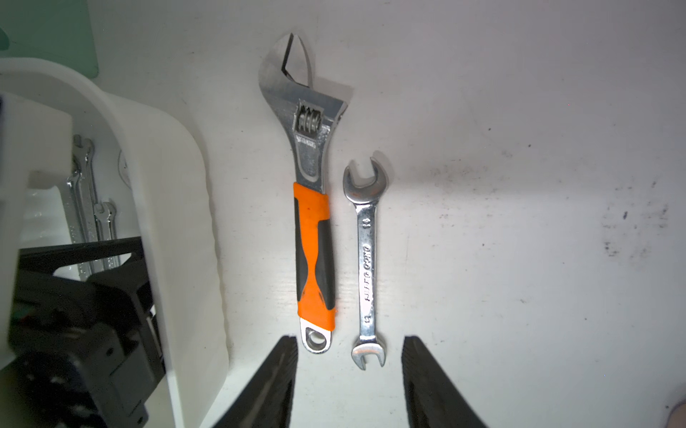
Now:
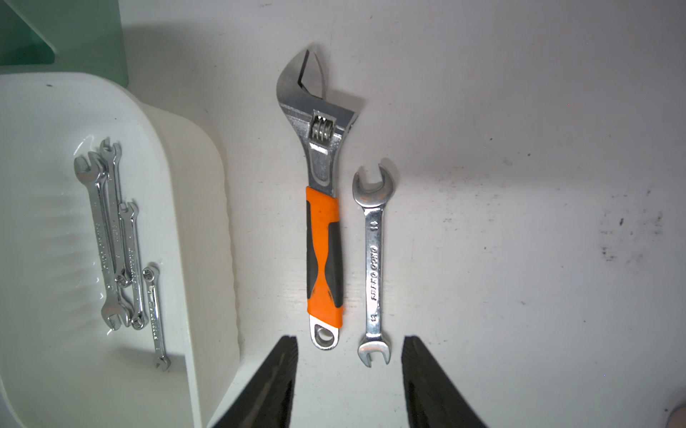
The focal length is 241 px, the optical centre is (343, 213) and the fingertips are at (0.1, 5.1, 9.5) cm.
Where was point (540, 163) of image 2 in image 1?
[540, 155]
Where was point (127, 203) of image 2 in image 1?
[103, 203]
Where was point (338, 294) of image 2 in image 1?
[330, 295]
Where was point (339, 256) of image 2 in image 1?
[330, 256]
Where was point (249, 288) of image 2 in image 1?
[237, 290]
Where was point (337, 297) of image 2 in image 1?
[329, 299]
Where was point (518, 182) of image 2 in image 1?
[518, 175]
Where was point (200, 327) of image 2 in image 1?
[181, 335]
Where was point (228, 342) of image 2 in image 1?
[216, 347]
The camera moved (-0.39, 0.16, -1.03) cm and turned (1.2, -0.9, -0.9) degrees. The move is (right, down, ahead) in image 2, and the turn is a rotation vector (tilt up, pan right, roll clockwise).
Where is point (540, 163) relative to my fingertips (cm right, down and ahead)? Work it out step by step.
Match in image 1: (540, 155)
Lens distortion: small
Corrected for the turn = (540, 155) rotated by (-1.2, 0.9, 0.9) degrees = (546, 163)
Shift in x = 546 - 540 = 6 px, too small to triangulate
Depth by eye ≈ 15.5 cm
Right of the camera ≈ 12.7 cm
Down from the camera ≈ -3.0 cm
From the fingertips = (right, down, depth) - fingertips = (12.7, -3.0, 15.5) - (0.1, 5.1, 9.5) = (12.6, -8.1, 6.0) cm
Between the fingers? no
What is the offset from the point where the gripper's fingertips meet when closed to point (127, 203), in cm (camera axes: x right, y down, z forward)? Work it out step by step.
Match in image 1: (103, 203)
Lens distortion: small
Corrected for the turn = (103, 203) rotated by (-1.2, 0.9, 0.9) degrees = (111, 204)
Shift in x = 111 - 127 = -16 px
Pixels from centre = 111 - 343 = -232 px
Depth = (focal length * move right - pixels from centre * move ahead) / shift = (241 * (-0.39) - (-232) * (-1.03)) / (-16) = (-93.99 - 238.96) / (-16) = -332.95 / (-16) = 20.8 cm
Right of the camera = (x - centre x) * depth / focal length = (127 - 343) * 20.8 / 241 = -18.6 cm
Down from the camera = (y - centre y) * depth / focal length = (203 - 213) * 20.8 / 241 = -0.9 cm
From the fingertips = (right, down, depth) - fingertips = (-18.6, -0.9, 20.8) - (0.1, 5.1, 9.5) = (-18.7, -6.0, 11.3) cm
Between the fingers? no
